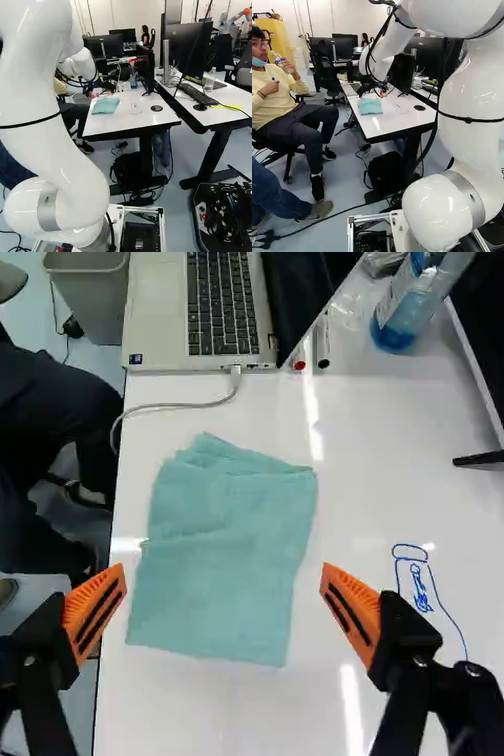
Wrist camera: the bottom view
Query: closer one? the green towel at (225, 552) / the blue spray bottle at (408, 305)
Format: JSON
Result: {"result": "green towel"}
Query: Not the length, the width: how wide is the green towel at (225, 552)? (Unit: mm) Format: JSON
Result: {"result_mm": 167}
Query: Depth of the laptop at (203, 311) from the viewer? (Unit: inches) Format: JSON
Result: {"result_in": 15.0}
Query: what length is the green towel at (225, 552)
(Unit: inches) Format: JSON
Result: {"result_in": 9.4}
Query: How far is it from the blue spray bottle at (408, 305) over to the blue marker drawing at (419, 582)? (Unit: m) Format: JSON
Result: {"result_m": 0.362}
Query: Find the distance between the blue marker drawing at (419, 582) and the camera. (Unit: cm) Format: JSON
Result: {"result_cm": 29.0}
